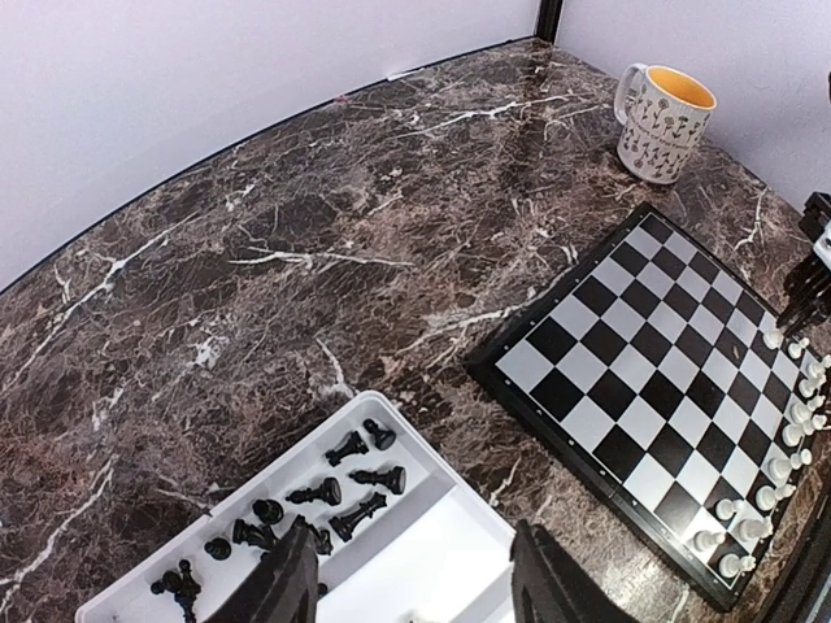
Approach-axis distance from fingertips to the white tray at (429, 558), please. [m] 0.109 meters
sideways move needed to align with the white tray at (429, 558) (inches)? 0.5 inches to the right
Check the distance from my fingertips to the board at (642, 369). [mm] 289 millimeters
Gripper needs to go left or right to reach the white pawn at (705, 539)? right
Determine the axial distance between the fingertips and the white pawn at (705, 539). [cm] 9.0 centimeters
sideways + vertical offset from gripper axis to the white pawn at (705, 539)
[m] 0.209 meters to the right / 0.154 meters down
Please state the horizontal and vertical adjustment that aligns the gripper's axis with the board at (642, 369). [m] 0.183 meters to the right / 0.081 meters down
